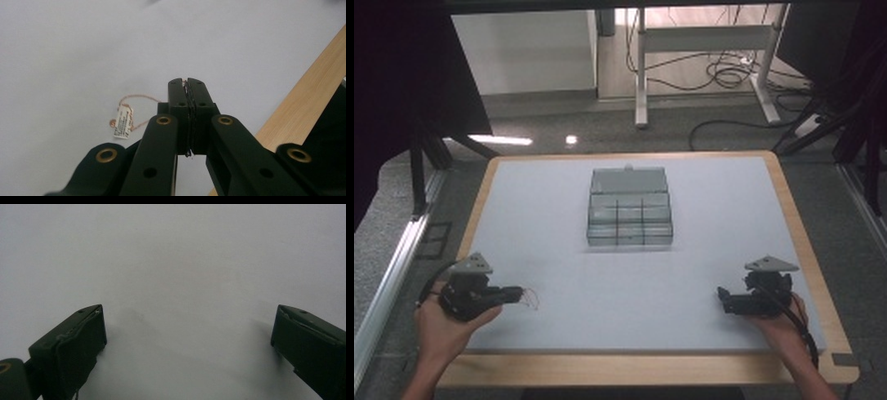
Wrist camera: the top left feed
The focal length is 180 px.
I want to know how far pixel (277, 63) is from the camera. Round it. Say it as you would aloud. twenty-four centimetres
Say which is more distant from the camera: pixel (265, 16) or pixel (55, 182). pixel (265, 16)
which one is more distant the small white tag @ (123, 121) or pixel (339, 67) pixel (339, 67)
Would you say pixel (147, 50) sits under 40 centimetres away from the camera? yes
